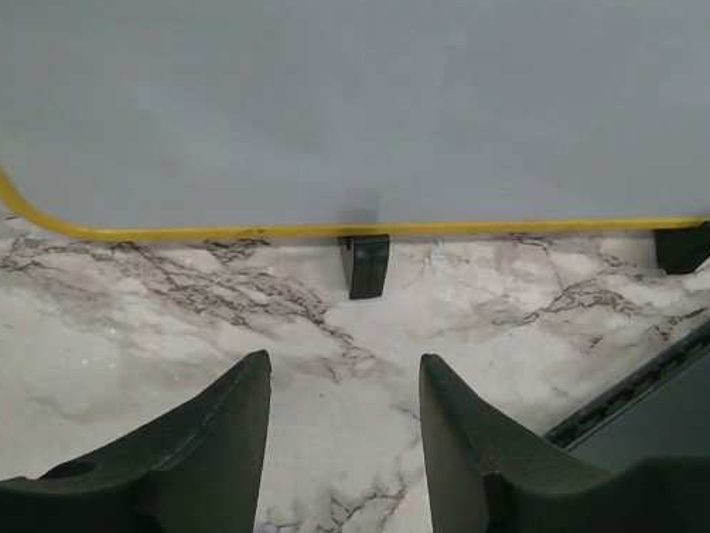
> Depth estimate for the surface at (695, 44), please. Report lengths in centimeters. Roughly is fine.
About 14 cm from the camera.
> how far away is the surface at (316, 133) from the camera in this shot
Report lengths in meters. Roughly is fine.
Depth: 0.16 m.
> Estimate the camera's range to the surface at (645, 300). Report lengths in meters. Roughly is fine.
I'd estimate 0.24 m.
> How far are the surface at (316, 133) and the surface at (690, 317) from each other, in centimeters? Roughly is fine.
Straight line: 20 cm.
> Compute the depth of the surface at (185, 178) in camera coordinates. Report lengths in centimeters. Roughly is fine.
Approximately 17 cm.
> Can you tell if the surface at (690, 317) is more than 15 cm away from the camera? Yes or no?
yes
